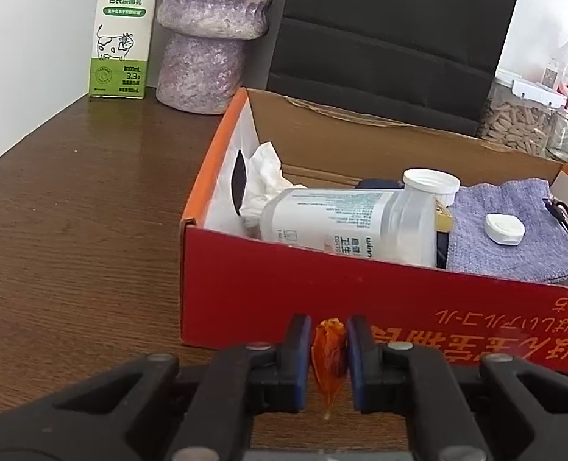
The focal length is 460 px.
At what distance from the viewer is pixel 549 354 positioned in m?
0.222

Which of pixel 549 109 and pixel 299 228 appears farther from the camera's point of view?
pixel 549 109

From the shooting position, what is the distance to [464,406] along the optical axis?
7.2 cm

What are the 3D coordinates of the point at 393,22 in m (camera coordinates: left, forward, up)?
(-0.117, 0.455, 0.230)

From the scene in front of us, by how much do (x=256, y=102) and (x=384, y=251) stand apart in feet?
0.734

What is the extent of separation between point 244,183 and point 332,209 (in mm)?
106

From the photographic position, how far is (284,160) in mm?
402

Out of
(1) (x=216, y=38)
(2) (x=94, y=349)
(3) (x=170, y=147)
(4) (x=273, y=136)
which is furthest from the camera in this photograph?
(1) (x=216, y=38)

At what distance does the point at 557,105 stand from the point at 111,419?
1.908 feet

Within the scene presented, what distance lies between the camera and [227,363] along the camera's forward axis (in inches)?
3.66

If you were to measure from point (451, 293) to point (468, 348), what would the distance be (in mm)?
44

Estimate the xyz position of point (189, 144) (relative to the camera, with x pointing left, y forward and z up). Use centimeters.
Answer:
(9.5, 44.1, 8.5)

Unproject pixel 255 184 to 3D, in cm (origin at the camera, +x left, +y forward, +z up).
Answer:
(2.1, 32.4, 3.3)

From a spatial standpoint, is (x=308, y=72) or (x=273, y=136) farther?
(x=308, y=72)

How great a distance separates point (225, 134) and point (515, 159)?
0.939 feet

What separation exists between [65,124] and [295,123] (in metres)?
0.246

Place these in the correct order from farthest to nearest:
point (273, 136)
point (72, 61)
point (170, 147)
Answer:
point (72, 61) > point (170, 147) > point (273, 136)

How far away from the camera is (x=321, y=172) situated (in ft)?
1.332

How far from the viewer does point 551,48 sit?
550 millimetres

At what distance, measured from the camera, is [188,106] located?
0.509 meters

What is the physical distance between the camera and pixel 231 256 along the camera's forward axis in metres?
0.188

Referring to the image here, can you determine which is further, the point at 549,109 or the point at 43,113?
the point at 43,113

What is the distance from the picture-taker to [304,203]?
22.5 centimetres
